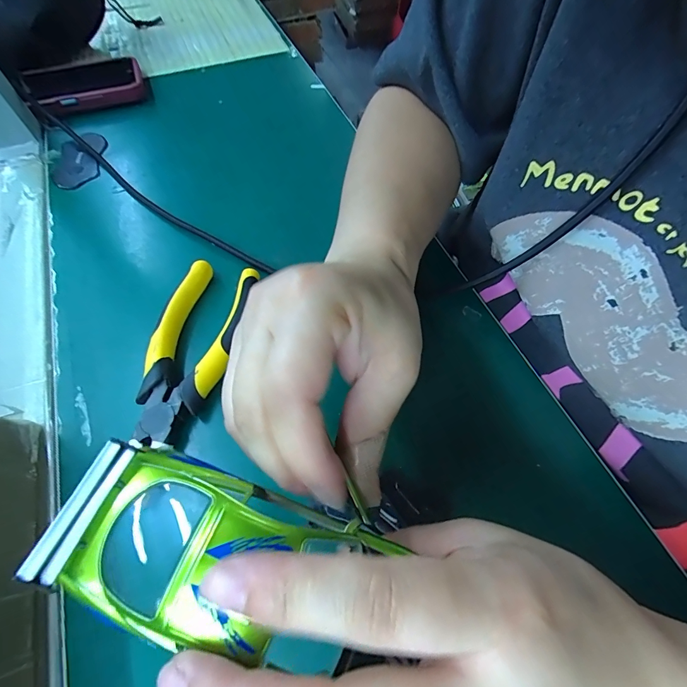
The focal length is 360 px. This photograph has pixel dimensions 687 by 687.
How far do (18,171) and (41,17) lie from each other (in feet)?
0.66

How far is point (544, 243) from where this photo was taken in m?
0.21

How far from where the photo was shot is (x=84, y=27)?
43.7 cm

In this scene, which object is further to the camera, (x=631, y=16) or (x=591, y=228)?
(x=591, y=228)

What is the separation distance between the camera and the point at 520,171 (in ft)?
0.67

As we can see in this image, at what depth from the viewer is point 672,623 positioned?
0.424 feet

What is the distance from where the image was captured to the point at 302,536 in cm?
11.3

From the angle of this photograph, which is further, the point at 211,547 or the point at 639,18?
the point at 639,18

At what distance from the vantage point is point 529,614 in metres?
0.09

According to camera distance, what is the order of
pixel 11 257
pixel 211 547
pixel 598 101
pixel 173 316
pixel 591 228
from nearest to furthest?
pixel 211 547 → pixel 598 101 → pixel 591 228 → pixel 173 316 → pixel 11 257

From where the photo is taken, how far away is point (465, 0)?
204 millimetres

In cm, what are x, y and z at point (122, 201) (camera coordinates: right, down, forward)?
(-19.4, -12.5, 31.9)

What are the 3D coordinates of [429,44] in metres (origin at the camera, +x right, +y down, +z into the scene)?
(0.053, -0.184, 0.223)

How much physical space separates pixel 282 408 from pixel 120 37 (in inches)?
23.20

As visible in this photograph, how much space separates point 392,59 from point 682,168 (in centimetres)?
19.2

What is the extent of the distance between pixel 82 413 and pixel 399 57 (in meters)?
0.32

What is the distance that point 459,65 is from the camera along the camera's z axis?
222 millimetres

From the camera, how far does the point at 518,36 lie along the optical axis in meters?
0.20

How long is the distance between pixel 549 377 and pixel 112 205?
38.7 cm

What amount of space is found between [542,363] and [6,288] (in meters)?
0.40

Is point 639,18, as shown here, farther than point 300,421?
Yes

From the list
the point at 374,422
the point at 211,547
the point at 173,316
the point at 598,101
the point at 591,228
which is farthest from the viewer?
the point at 173,316

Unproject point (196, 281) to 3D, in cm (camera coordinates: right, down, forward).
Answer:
(-10.7, -4.5, 26.4)
